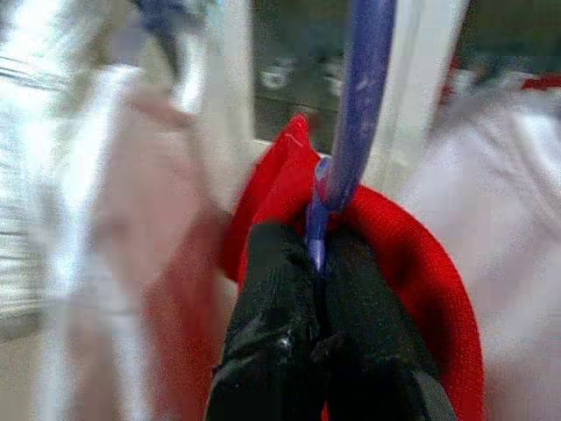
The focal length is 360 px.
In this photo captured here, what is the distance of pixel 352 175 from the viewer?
65 millimetres

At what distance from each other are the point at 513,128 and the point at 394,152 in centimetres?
42.5

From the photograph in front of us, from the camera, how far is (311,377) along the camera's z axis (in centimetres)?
5.7

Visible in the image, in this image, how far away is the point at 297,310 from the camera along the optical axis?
0.060 m

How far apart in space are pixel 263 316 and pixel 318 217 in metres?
0.028

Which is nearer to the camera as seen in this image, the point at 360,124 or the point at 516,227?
the point at 360,124

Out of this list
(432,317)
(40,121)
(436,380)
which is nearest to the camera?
(436,380)

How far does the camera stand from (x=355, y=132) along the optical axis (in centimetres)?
6.1

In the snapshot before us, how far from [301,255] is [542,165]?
0.205 m

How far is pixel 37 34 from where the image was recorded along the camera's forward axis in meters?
0.204

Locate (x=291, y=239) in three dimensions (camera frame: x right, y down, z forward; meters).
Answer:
(0.002, 0.007, 0.076)

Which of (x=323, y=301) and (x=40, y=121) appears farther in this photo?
(x=40, y=121)

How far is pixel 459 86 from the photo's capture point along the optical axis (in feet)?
1.992

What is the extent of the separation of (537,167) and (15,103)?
302 millimetres

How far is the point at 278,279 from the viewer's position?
65 millimetres

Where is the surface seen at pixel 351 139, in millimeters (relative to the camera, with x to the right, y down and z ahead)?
(12, -12, 62)

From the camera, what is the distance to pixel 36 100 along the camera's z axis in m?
0.197

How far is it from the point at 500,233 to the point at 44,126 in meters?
0.280

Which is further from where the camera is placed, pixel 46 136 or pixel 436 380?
pixel 46 136

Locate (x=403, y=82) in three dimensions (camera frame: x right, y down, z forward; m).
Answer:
(0.195, -0.200, 0.563)

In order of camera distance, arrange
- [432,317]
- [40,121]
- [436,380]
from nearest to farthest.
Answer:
[436,380] → [432,317] → [40,121]

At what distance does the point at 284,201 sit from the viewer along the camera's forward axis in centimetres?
9.3

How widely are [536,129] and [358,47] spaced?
21.0cm
